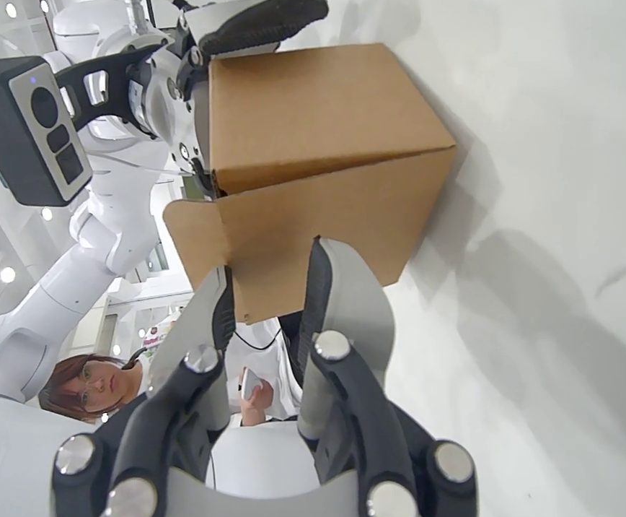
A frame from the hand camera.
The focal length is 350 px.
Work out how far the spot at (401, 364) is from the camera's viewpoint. 9 inches
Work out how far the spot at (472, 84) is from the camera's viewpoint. 5 inches
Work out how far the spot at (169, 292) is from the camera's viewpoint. 237 inches
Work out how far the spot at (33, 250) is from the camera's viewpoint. 196 inches
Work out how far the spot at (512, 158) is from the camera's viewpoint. 4 inches
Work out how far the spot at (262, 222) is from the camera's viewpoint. 5 inches
